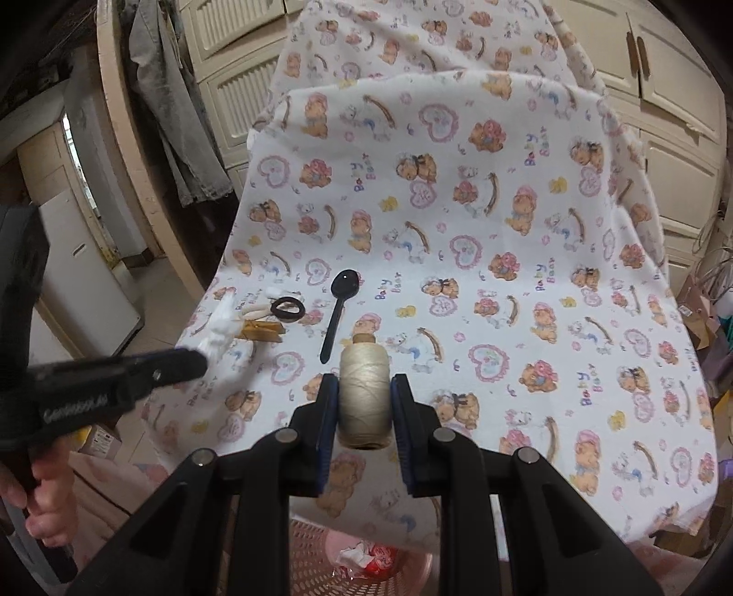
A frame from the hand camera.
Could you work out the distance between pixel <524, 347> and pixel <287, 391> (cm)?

19.7 centimeters.

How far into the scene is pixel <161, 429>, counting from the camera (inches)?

7.8 inches.

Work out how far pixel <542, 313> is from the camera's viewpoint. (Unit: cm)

22.3 centimeters.

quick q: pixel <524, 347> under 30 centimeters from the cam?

Yes.

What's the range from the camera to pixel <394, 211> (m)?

0.264 meters.

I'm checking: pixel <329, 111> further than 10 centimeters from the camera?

Yes.

